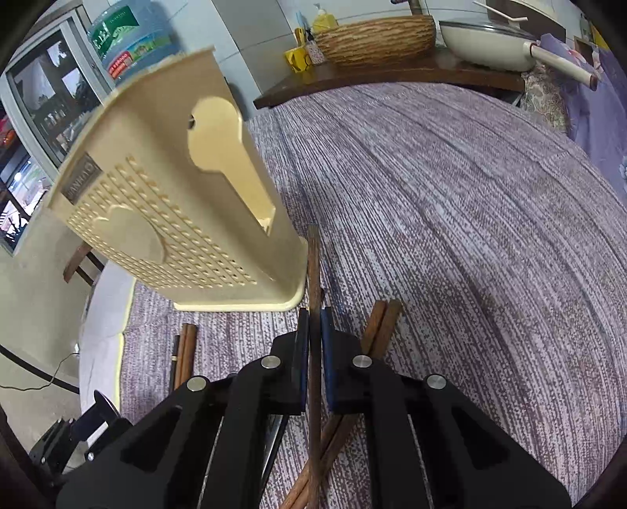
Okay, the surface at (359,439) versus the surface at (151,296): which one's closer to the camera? the surface at (359,439)
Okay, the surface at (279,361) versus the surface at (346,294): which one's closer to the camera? the surface at (279,361)
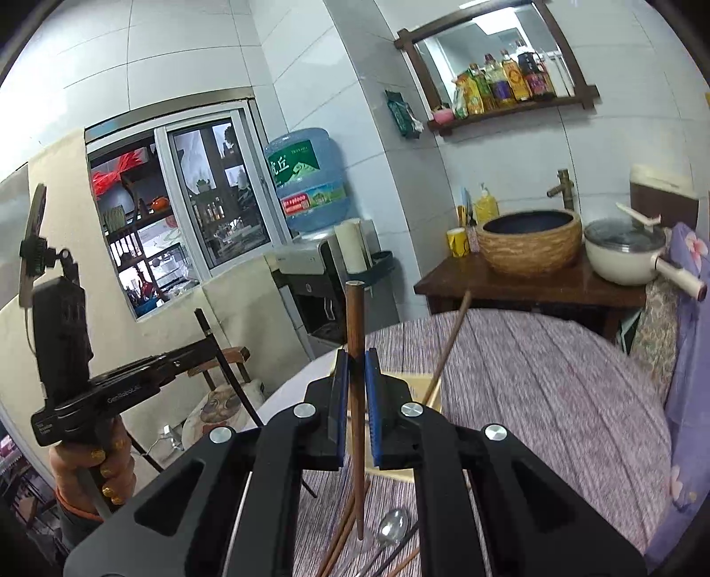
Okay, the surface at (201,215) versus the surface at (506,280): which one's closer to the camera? the surface at (506,280)
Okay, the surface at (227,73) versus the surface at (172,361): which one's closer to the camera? the surface at (172,361)
